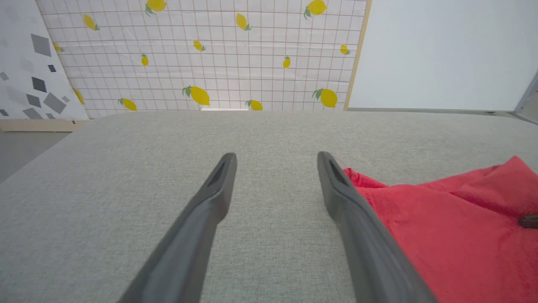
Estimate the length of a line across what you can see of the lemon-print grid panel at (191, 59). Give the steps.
Physical size ~ 125.1 cm
Opposite edges: (60, 59), (354, 59)
Size in the image = 354 - 60 = 294 px
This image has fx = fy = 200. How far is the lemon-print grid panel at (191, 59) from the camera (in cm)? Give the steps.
Distance = focal length * physical size / size in the image = 200 * 125.1 / 294 = 85.1 cm
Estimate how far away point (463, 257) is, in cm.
17.1
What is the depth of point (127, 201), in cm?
22.8
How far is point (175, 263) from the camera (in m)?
0.054
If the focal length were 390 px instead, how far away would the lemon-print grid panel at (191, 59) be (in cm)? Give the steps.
Distance = focal length * physical size / size in the image = 390 * 125.1 / 294 = 165.9 cm
